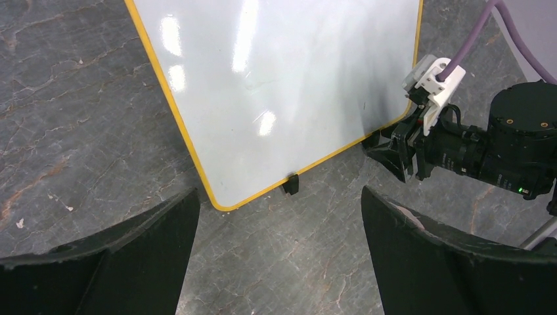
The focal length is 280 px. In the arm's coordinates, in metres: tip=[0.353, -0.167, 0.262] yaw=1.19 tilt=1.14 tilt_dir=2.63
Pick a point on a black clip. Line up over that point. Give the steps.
Black clip: pixel (291, 186)
Spot straight below the gripper: (230, 214)
Gap right in the picture ~ 0.079 m
Gap up in the picture ~ 0.038 m
Picture right, in the arm's axes = (cos(yaw), sin(yaw)) = (cos(1.19), sin(1.19)) = (0.372, 0.928)
Picture up, in the arm's axes = (-sin(yaw), cos(yaw)) = (-0.928, 0.372)
Move = gap right * picture right + gap up * picture up = 0.079 * (0.372, 0.928) + 0.038 * (-0.928, 0.372) = (-0.006, 0.087) m
Goal = tip + move = (0.353, -0.167) + (-0.006, 0.087) = (0.347, -0.080) m
Length of the move = sqrt((-0.006)**2 + 0.087**2) = 0.087 m
Lined up already (within 0.02 m)? 0.087 >= 0.02, so no
